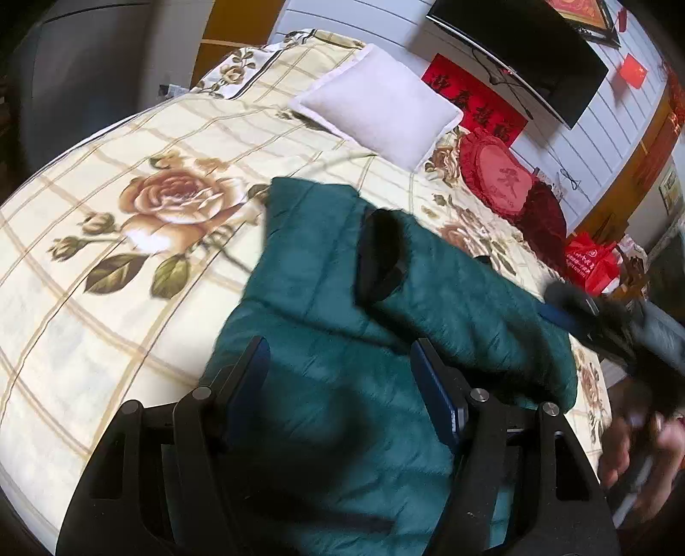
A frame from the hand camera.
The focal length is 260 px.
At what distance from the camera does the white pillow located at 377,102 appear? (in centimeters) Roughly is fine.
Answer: I'd estimate 58 cm.
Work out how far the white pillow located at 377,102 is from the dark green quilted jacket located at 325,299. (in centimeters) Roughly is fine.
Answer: Roughly 63 cm in a straight line.
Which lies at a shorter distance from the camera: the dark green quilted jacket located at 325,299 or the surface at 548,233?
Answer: The closer one is the dark green quilted jacket located at 325,299.
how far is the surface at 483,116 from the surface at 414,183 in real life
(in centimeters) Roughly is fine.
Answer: ~68 cm
